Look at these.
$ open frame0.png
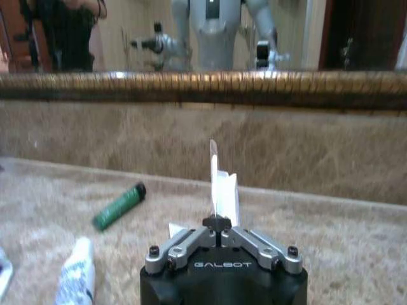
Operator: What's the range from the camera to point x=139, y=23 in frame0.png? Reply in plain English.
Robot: The depth is 2.578 metres.
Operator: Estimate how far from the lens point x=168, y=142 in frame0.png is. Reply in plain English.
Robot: I'd say 0.452 metres.
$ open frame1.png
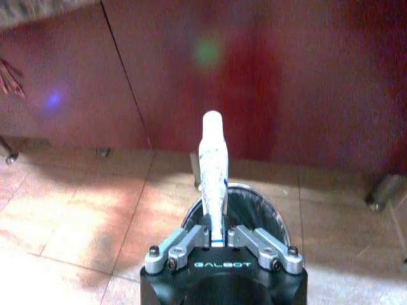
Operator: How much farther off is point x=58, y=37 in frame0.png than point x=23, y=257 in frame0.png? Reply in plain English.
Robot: The gap is 1.073 metres.
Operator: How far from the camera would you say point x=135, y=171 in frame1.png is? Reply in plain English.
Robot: Point x=135, y=171 in frame1.png sits about 0.949 metres away.
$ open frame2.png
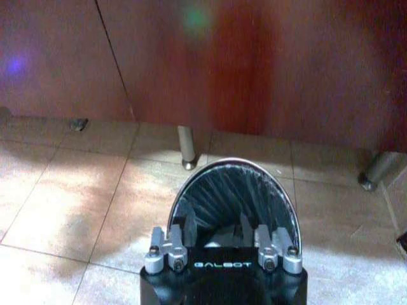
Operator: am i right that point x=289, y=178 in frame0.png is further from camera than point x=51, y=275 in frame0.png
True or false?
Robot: True
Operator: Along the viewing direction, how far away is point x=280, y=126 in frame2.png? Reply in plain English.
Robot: Depth: 0.505 metres.
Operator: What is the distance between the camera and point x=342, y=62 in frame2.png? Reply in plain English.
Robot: 0.388 metres from the camera.
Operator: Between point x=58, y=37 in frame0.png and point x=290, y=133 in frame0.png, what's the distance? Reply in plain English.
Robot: About 1.622 metres.
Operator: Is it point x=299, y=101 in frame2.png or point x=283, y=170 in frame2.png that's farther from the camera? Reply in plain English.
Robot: I'd go with point x=283, y=170 in frame2.png.
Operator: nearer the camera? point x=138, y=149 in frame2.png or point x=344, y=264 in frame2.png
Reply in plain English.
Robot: The nearer one is point x=344, y=264 in frame2.png.
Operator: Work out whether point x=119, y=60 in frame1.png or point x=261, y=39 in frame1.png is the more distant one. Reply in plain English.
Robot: I think point x=119, y=60 in frame1.png.
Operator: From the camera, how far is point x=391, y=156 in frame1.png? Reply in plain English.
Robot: Its depth is about 0.483 metres.
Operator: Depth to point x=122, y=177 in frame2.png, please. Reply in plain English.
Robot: 0.790 metres, roughly.
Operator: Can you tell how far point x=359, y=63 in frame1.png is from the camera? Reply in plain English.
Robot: 0.385 metres, roughly.
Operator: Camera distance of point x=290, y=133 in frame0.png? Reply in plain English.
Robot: Estimated at 0.382 metres.
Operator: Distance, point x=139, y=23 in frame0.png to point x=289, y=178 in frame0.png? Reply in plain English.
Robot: About 2.710 metres apart.
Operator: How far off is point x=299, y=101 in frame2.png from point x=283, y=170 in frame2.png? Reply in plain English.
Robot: ~0.302 metres
